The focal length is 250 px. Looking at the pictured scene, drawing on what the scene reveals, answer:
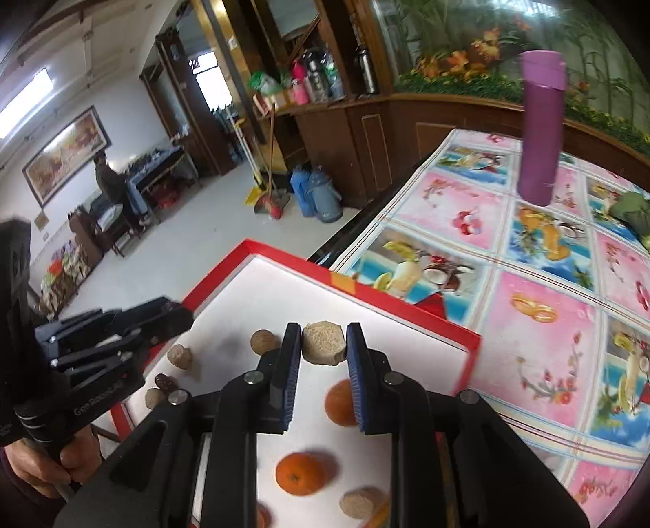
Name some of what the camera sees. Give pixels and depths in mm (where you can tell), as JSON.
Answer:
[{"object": "person", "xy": [109, 179]}, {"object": "red-rimmed white tray", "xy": [406, 309], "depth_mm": 182}, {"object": "purple flask", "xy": [543, 126]}, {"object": "fruit-patterned tablecloth", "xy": [529, 309], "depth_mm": 172}, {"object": "walnut", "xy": [264, 341], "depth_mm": 192}]

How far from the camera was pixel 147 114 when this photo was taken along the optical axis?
310.7cm

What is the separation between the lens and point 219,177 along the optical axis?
10.774 feet

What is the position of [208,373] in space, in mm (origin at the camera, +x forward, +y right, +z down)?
(199, -108, 101)

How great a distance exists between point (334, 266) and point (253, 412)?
0.21m

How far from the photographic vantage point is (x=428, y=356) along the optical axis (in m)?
0.17

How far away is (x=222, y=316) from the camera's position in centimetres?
24.4

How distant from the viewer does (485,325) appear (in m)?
0.18

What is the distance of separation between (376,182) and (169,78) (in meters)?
3.28

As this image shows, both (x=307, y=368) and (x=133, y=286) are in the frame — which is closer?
(x=307, y=368)

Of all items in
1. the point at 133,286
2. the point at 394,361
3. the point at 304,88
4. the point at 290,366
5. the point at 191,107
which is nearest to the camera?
the point at 290,366

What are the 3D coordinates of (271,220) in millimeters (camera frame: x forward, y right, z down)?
(1909, -417, -341)

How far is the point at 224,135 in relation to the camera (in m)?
3.20

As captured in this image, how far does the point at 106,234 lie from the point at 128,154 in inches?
74.44

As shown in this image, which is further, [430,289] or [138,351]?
[430,289]

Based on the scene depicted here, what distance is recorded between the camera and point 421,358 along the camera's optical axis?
0.567 ft

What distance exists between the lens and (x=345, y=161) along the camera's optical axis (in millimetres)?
1425

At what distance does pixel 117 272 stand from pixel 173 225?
95.7 cm
